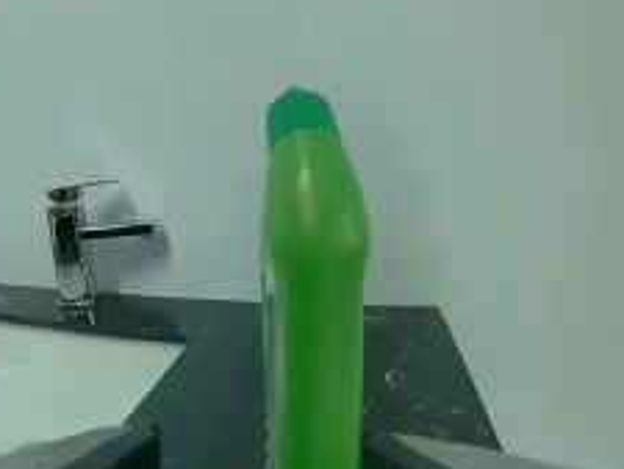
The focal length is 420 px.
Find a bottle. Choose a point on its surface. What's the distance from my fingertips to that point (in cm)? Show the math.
Where the fingertips would meet: at (244, 428), depth ≈ 10.7 cm
Bottle: at (312, 331), depth ≈ 15.0 cm
Forward = object depth - fingertip depth = 15.0 - 10.7 = 4.3 cm
Right of the fingertips ≈ 2.2 cm
Down from the fingertips ≈ -1.7 cm
Distance = sqrt(forward^2 + right^2 + down^2) = sqrt(4.3^2 + 2.2^2 + (-1.7)^2) = 5.1 cm
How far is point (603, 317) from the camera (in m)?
0.474
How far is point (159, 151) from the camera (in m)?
0.555
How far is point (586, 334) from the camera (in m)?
0.482
